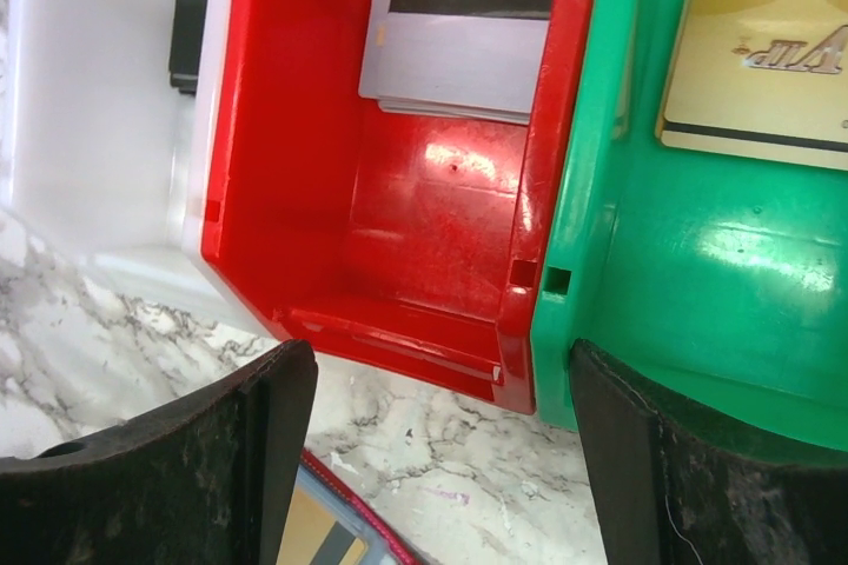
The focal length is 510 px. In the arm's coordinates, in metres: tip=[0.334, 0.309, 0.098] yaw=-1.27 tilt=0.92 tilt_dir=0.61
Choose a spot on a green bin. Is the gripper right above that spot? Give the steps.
Green bin: at (756, 294)
Where the gripper would land: (491, 333)
Offset right in the picture: about 0.092 m
Offset up in the picture: about 0.014 m
Picture right, in the arm's axes = (cos(yaw), sin(yaw)) = (cos(-1.27), sin(-1.27)) = (0.296, -0.955)
Picture up, in the arm's axes = (-sin(yaw), cos(yaw)) = (0.955, 0.296)
Move = offset right * picture right + offset up * picture up = 0.092 * (0.296, -0.955) + 0.014 * (0.955, 0.296) = (0.041, -0.084) m
New position = tip + move = (0.334, 0.309) + (0.041, -0.084) = (0.375, 0.225) m
Distance to move = sqrt(0.041^2 + (-0.084)^2) = 0.093 m
Lined up (within 0.02 m)? 0.093 >= 0.02, so no
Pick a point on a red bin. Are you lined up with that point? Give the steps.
Red bin: at (426, 224)
Where the gripper would land: (491, 333)
Offset right in the picture: about -0.038 m
Offset up in the picture: about 0.045 m
Picture right, in the arm's axes = (cos(yaw), sin(yaw)) = (cos(-1.27), sin(-1.27)) = (0.296, -0.955)
Picture up, in the arm's axes = (-sin(yaw), cos(yaw)) = (0.955, 0.296)
Move = offset right * picture right + offset up * picture up = -0.038 * (0.296, -0.955) + 0.045 * (0.955, 0.296) = (0.032, 0.050) m
New position = tip + move = (0.334, 0.309) + (0.032, 0.050) = (0.366, 0.359) m
Distance to move = sqrt(0.032^2 + 0.050^2) = 0.059 m
Lined up (within 0.02 m)? 0.059 >= 0.02, so no
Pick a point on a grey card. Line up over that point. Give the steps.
Grey card: at (456, 59)
Where the gripper would land: (491, 333)
Offset right in the picture: about -0.018 m
Offset up in the picture: about 0.110 m
Picture right, in the arm's axes = (cos(yaw), sin(yaw)) = (cos(-1.27), sin(-1.27)) = (0.296, -0.955)
Picture up, in the arm's axes = (-sin(yaw), cos(yaw)) = (0.955, 0.296)
Move = offset right * picture right + offset up * picture up = -0.018 * (0.296, -0.955) + 0.110 * (0.955, 0.296) = (0.100, 0.050) m
New position = tip + move = (0.334, 0.309) + (0.100, 0.050) = (0.434, 0.359) m
Distance to move = sqrt(0.100^2 + 0.050^2) = 0.112 m
Lined up to begin with (within 0.02 m)? 0.112 >= 0.02, so no
